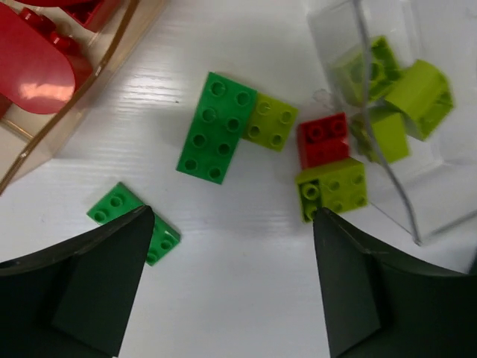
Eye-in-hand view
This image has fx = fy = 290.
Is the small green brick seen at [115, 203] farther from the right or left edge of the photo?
right

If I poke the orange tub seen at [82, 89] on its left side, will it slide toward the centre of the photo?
yes

